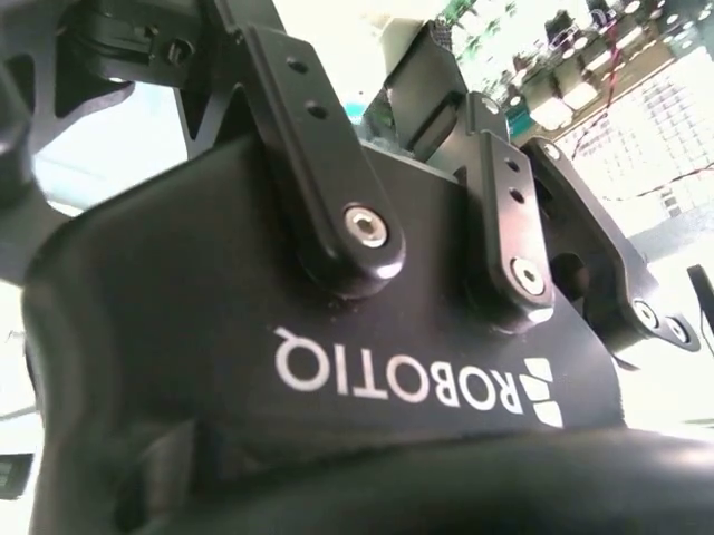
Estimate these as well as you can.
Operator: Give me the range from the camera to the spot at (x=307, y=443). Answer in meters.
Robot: Depth: 0.060 m.
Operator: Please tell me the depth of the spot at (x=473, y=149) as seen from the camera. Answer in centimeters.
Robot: 11.7 cm.
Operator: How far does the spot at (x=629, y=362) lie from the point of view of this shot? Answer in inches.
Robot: Its depth is about 4.4 in.
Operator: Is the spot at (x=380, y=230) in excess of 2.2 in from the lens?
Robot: Yes
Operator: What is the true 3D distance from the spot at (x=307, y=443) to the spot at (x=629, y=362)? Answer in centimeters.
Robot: It comes to 9.4 cm.
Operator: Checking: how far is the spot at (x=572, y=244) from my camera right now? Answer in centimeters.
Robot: The depth is 13.1 cm.
